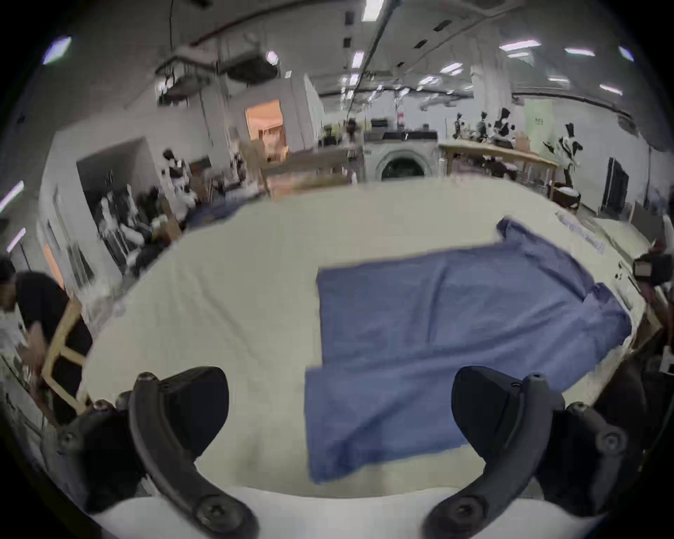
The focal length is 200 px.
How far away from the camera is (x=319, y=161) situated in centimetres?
139.2

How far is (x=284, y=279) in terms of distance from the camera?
1.358 feet

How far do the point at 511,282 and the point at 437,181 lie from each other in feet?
2.612

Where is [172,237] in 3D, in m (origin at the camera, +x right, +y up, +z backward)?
(-2.398, 0.480, -2.234)

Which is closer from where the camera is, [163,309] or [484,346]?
[484,346]

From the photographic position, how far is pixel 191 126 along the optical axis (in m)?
3.490

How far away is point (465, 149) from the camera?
44.81 inches

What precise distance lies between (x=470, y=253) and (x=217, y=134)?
21.404ft

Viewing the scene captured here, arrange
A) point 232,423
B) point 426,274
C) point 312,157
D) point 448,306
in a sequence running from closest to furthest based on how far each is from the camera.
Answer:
point 232,423, point 448,306, point 426,274, point 312,157

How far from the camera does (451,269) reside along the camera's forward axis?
33.1cm

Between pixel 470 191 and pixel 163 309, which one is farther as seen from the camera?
pixel 470 191

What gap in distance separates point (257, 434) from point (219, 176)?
4727 millimetres

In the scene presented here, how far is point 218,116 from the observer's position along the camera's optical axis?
3.845m

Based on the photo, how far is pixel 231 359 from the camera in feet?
0.882

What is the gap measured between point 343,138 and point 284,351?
285.7cm

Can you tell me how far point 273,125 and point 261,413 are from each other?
6.746 metres

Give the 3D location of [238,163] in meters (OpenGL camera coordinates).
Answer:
(-1.807, 1.954, -3.036)

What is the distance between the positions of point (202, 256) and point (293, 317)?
0.469m

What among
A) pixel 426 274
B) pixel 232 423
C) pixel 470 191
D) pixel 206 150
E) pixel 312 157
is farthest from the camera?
pixel 206 150

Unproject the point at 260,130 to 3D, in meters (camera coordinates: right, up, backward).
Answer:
(-2.346, 4.288, -4.852)

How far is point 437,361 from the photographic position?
214 mm

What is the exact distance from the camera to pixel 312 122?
5040 mm

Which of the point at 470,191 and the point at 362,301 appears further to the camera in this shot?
the point at 470,191
